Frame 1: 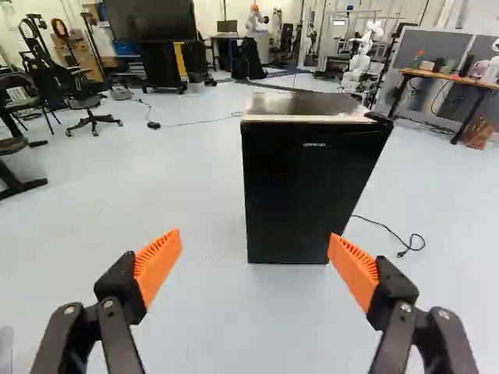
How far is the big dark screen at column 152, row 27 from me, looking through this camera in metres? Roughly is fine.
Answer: 2.9 metres
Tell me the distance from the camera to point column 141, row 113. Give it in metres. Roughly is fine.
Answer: 3.0 metres
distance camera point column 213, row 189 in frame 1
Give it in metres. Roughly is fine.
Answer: 1.5 metres
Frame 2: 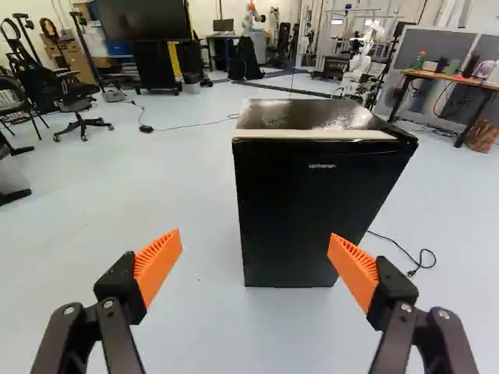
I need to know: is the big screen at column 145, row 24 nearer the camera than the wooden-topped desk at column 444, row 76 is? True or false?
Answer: false
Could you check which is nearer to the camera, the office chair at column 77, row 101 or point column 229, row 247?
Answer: point column 229, row 247
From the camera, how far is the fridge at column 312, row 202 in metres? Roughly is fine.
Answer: 0.6 metres
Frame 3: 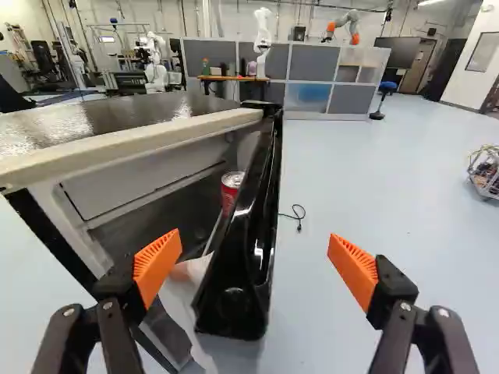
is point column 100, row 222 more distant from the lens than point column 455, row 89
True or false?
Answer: false
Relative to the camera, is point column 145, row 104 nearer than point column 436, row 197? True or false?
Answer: true
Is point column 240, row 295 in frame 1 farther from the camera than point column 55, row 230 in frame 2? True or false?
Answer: false
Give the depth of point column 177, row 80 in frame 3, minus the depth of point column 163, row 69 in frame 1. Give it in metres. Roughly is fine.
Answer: -1.1 metres
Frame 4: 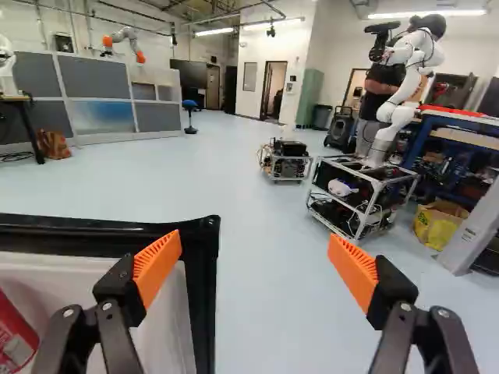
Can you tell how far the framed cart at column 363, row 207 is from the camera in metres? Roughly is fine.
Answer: 1.3 metres
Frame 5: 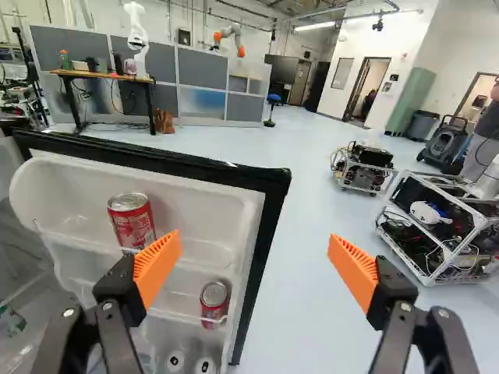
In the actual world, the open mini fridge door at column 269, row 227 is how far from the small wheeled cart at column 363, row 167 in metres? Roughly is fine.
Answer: 2.0 metres
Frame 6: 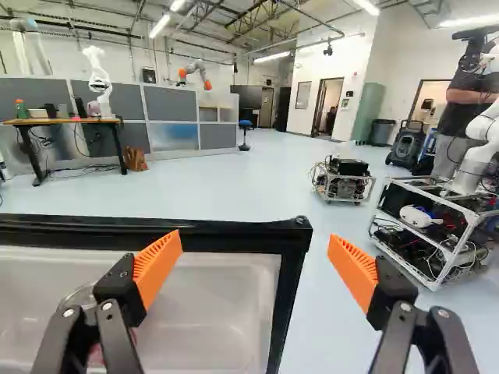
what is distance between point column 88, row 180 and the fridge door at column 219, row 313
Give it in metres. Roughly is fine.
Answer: 2.9 metres
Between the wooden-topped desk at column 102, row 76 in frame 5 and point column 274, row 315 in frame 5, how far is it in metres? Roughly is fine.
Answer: 3.1 metres
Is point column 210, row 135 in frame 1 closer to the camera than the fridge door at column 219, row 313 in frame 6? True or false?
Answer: false
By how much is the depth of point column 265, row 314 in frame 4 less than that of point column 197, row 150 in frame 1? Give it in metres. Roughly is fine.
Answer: 1.2 metres
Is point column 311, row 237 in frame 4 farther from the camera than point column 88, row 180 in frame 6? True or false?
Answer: false
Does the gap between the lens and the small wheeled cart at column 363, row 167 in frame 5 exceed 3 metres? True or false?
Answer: false
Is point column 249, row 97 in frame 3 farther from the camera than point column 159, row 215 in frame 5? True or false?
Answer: true
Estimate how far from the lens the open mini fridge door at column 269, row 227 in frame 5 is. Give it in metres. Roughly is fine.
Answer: 0.3 metres
